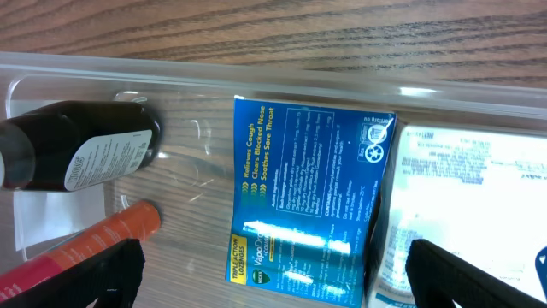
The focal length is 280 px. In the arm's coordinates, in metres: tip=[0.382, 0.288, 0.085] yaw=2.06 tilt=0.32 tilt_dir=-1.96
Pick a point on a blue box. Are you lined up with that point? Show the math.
Blue box: at (312, 150)
Where the gripper would land: (291, 201)
Gap right in the image ≈ 0.010 m
Gap up in the image ≈ 0.027 m
Image right, in the arm's axes = (cos(yaw), sin(yaw)) = (cos(2.06), sin(2.06)) = (-0.470, 0.883)
Image up, in the arm's axes = (-sin(yaw), cos(yaw)) = (-0.883, -0.470)
Move = gap right × image right + gap up × image up = 0.010 × (-0.470, 0.883) + 0.027 × (-0.883, -0.470) = (-0.029, -0.004) m
Target = tip + move = (0.382, 0.288) + (-0.029, -0.004) = (0.353, 0.284) m
Length of the move = √((-0.029)² + (-0.004)²) = 0.029 m
Lined up (within 0.02 m)? 0.029 ≥ 0.02, so no
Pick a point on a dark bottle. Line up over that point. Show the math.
Dark bottle: at (77, 144)
Where the gripper would land: (291, 201)
Gap right in the image ≈ -0.105 m
Gap up in the image ≈ 0.031 m
Image right, in the arm's axes = (cos(yaw), sin(yaw)) = (cos(2.06), sin(2.06)) = (-0.470, 0.883)
Image up, in the arm's axes = (-sin(yaw), cos(yaw)) = (-0.883, -0.470)
Move = gap right × image right + gap up × image up = -0.105 × (-0.470, 0.883) + 0.031 × (-0.883, -0.470) = (0.022, -0.107) m
Target = tip + move = (0.382, 0.288) + (0.022, -0.107) = (0.404, 0.181) m
Length of the move = √(0.022² + (-0.107)²) = 0.109 m
Lined up before moving (within 0.02 m)? 0.109 ≥ 0.02, so no
